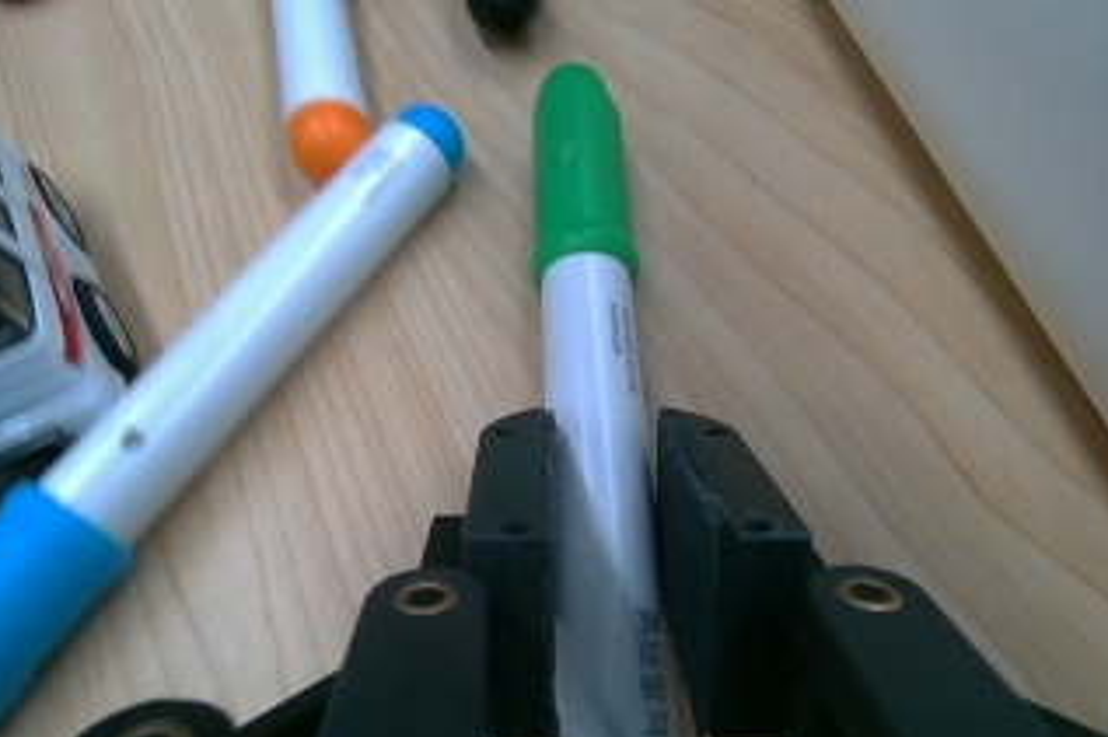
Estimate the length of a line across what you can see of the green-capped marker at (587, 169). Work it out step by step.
True size ≈ 1.4 cm
Opposite edges: (536, 174), (623, 167)
Apparent size = √((623 - 536)² + (174 - 167)²) = 87 px
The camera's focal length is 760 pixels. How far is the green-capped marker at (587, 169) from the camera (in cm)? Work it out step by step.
Depth = focal length × true size / apparent size = 760 × 1.4 / 87 = 12.2 cm
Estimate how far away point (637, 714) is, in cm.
7.7
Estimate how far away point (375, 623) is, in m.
0.063
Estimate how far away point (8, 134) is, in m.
0.149
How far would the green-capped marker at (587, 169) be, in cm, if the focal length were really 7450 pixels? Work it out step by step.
Depth = focal length × true size / apparent size = 7450 × 1.4 / 87 = 119.9 cm
